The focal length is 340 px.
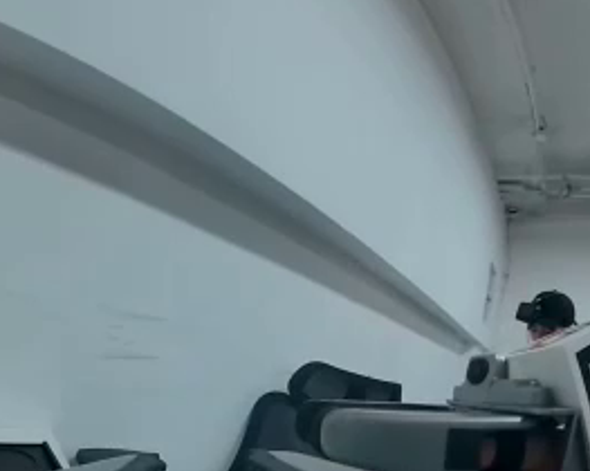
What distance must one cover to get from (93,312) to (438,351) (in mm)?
2538

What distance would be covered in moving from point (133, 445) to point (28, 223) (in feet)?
1.938

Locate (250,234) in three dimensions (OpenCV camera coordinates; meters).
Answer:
(-0.127, -0.005, 0.975)

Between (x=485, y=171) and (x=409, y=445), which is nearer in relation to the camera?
(x=409, y=445)

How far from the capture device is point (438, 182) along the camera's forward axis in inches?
72.71

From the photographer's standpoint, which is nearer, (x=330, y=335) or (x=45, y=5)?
(x=45, y=5)

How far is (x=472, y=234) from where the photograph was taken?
2.529 metres

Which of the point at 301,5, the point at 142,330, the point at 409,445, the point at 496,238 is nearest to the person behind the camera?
the point at 409,445

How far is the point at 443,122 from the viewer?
1979 millimetres

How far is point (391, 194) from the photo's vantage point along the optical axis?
1.350 metres

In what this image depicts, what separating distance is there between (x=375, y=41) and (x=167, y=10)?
987 millimetres

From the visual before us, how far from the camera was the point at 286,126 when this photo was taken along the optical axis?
2.846 feet

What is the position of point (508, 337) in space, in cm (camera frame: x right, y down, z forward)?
(245.4, 104.9, 360.7)

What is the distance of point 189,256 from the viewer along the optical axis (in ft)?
2.671

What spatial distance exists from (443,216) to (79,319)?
185.0 cm

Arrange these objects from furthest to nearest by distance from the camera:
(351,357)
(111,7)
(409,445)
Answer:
(351,357), (111,7), (409,445)

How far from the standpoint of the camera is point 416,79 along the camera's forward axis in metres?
1.670

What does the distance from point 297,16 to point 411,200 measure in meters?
0.890

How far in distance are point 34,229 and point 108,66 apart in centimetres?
33.8

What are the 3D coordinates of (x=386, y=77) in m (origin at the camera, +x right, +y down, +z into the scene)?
(0.390, -0.646, 1.394)

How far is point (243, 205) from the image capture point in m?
0.953

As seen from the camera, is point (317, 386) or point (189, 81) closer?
point (189, 81)

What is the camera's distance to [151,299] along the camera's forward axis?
727 millimetres
